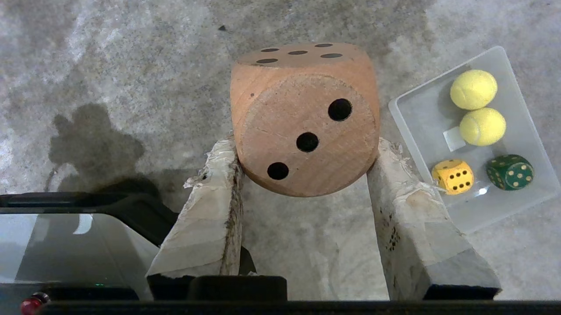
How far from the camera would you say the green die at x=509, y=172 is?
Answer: It's roughly 47.4 cm from the lens.
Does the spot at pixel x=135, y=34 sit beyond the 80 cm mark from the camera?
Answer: no
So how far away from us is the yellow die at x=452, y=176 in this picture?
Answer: Roughly 48.3 cm.
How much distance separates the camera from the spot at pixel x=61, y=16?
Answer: Around 53.1 cm.
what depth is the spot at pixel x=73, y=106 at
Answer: 56.2 cm or so.
